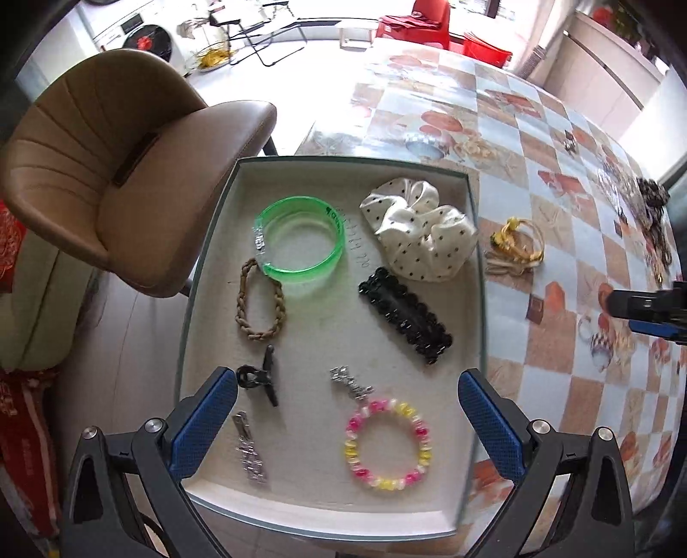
Input: how far past the silver clip near (248, 451) is the spot at pixel (539, 280), depth-wise
In millimetres, please.
Output: 38 millimetres.
Input: how far past the spot at pixel (147, 435) is the spot at pixel (361, 303), depth-wise
In millimetres, please.
Output: 141 millimetres.
Input: I need to know: is the small silver charm near (352, 384) over 400 millimetres from the camera?
Output: No.
Input: At what distance from the camera does the spot at pixel (426, 200) appear (millimetres)?
Output: 196 millimetres.
Input: i need the depth for the black beaded barrette near (405, 322)
In millimetres, please.
Output: 186 millimetres.
Input: Depth estimate for the grey tray near (478, 274), please. In millimetres, please.
Output: 177 millimetres.
